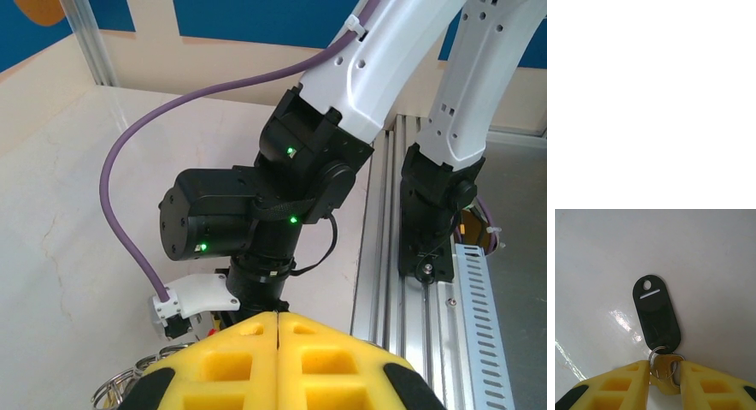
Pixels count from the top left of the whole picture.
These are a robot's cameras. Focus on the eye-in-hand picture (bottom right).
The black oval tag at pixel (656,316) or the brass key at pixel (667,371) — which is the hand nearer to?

brass key

